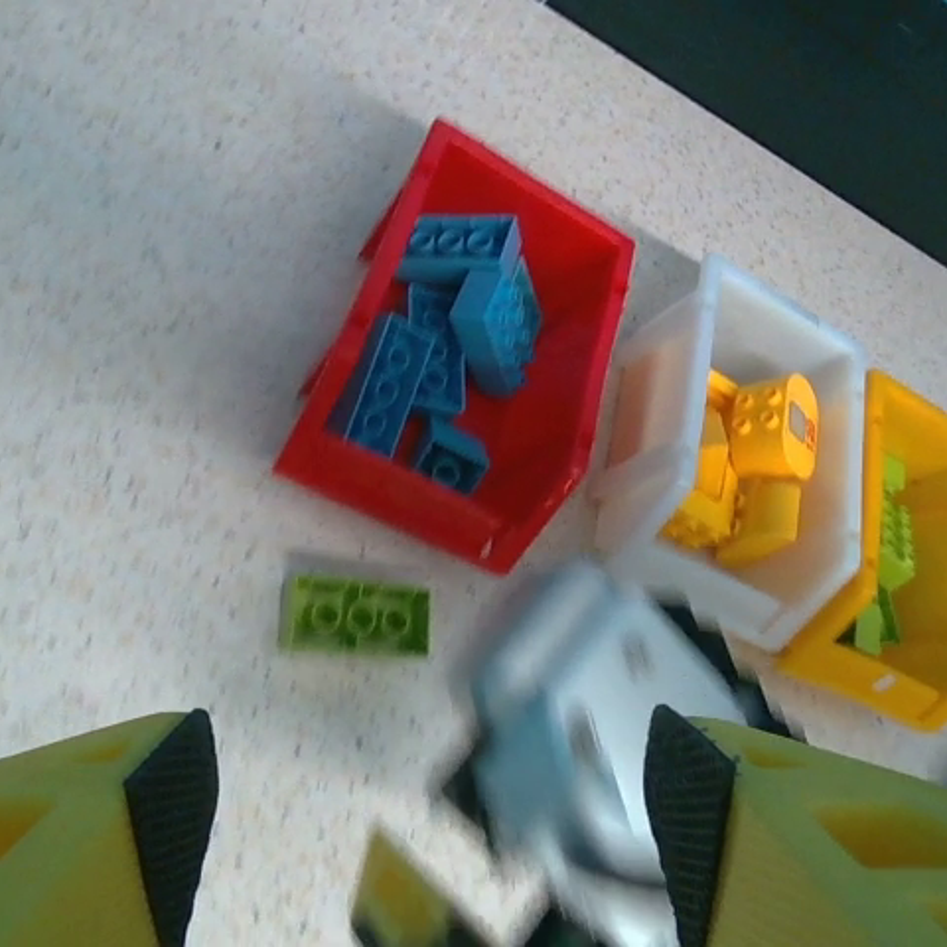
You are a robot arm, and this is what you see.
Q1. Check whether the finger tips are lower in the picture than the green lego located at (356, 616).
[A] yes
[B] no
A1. A

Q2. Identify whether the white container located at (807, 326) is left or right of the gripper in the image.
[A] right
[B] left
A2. A

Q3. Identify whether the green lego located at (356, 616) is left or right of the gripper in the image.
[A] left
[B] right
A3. A

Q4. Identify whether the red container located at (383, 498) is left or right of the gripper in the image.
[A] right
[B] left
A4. B

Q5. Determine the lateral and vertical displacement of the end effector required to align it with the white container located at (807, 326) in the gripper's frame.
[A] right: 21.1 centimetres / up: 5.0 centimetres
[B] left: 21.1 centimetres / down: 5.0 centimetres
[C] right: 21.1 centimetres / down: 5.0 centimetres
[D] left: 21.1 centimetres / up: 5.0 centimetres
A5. C

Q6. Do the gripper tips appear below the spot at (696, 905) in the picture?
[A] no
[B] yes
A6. A

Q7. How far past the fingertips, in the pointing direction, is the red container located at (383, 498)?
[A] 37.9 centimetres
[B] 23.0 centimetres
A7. B

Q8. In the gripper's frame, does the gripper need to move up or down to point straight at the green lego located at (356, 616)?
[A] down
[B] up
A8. A

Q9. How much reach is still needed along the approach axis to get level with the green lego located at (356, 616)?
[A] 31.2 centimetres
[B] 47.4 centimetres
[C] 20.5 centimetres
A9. C

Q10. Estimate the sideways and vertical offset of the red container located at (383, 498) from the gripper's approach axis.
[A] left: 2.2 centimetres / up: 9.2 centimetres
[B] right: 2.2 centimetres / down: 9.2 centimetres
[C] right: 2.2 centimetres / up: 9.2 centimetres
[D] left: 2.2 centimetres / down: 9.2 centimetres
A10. D

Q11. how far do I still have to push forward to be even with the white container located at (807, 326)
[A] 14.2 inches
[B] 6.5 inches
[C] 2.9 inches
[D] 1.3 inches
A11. A

